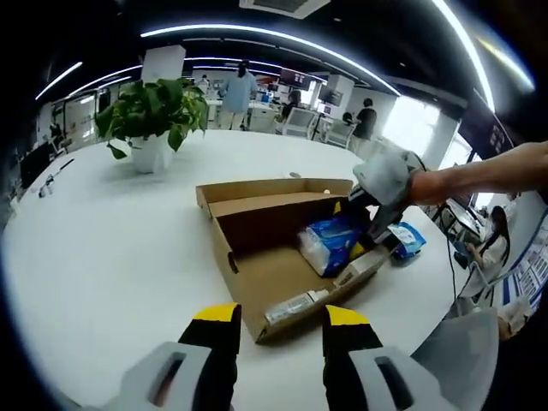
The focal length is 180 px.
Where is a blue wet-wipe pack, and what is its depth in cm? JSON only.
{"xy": [328, 241], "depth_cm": 29.4}
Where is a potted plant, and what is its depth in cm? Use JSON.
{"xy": [152, 116], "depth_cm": 29.1}
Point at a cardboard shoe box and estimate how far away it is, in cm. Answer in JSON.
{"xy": [259, 217], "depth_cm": 27.1}
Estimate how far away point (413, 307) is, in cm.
27.5
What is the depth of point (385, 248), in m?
0.296
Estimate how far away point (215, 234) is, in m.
0.233
